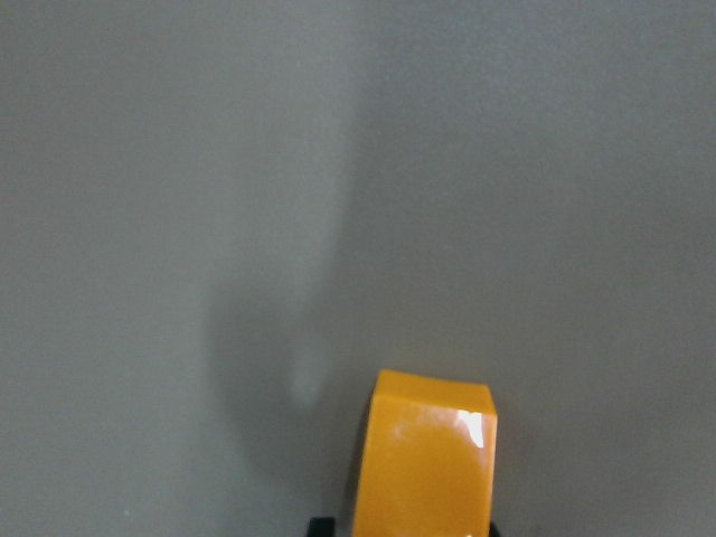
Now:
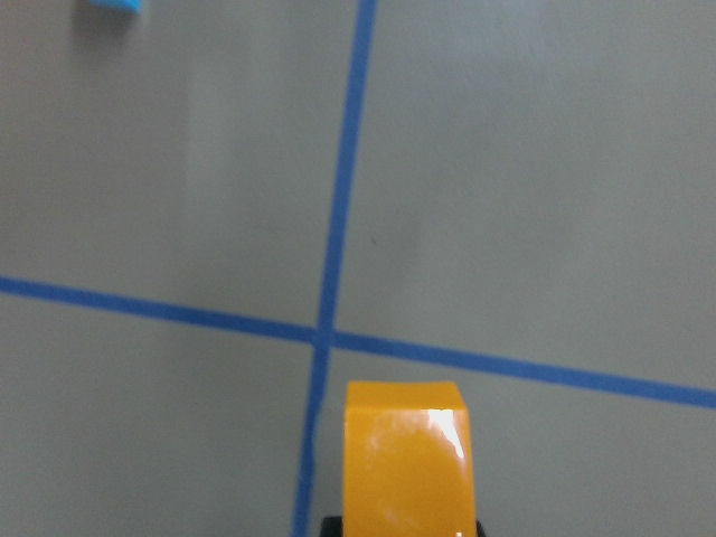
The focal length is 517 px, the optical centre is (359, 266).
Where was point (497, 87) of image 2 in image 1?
out of view
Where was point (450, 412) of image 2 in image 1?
moved
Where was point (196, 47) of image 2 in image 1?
out of view
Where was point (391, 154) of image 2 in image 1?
out of view
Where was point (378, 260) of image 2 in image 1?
out of view
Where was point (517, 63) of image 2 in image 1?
out of view
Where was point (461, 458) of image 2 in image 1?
moved
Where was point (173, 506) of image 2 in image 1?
out of view
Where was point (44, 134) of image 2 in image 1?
out of view
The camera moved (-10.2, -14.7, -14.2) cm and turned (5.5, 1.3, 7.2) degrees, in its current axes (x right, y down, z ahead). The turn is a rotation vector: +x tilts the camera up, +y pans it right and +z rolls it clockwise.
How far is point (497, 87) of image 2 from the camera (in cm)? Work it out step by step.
In image 1: out of view, so can't triangulate
Depth ≈ 27.6 cm
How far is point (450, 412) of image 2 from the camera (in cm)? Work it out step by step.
In image 1: it moved, so can't triangulate
Depth ≈ 13.1 cm
